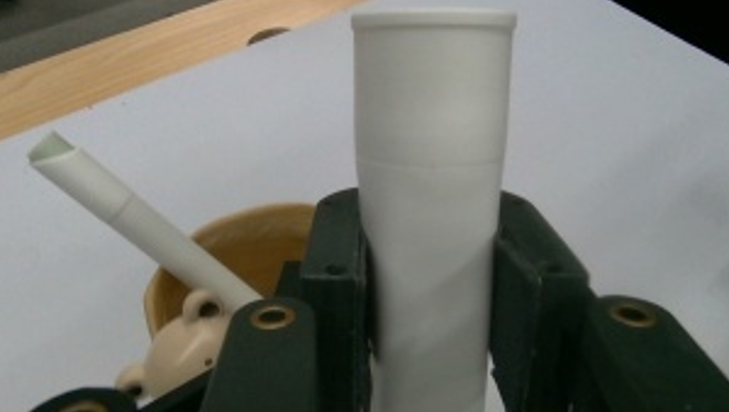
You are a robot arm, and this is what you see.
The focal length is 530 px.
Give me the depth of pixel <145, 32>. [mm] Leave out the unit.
418
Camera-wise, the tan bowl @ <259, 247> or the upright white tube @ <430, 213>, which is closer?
upright white tube
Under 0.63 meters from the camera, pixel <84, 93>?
yes
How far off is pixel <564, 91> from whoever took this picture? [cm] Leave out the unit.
37.1
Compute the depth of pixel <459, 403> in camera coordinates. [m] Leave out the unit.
0.088
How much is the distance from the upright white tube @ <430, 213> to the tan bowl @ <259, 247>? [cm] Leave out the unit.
13.6
